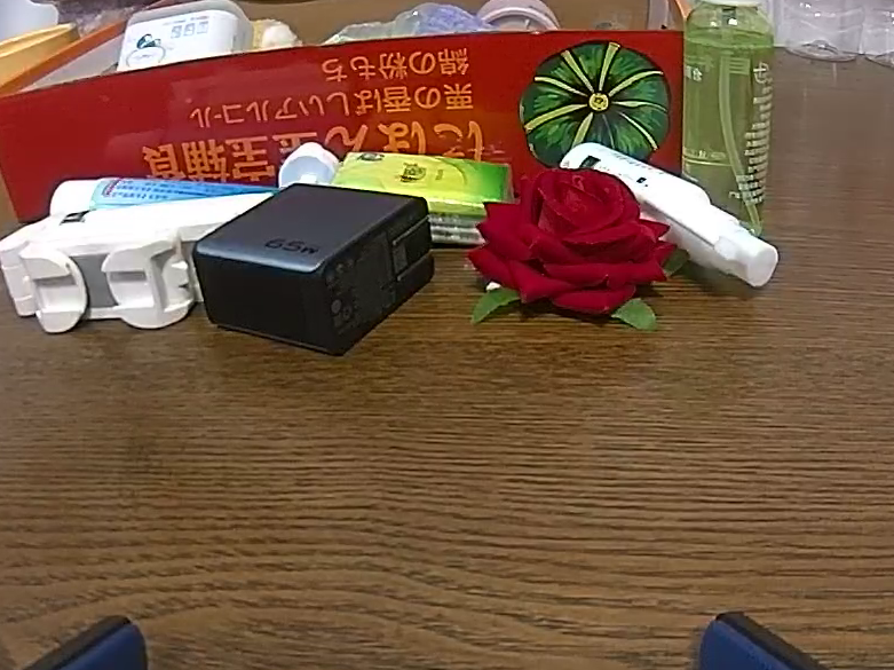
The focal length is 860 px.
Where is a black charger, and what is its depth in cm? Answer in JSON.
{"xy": [313, 270], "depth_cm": 23.7}
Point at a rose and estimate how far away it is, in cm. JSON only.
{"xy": [570, 247], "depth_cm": 25.0}
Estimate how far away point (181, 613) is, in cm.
17.6
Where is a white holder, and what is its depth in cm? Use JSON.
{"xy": [95, 276], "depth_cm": 27.8}
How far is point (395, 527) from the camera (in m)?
0.192
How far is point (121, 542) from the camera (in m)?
0.196
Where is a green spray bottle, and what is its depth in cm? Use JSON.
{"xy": [730, 81], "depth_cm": 25.5}
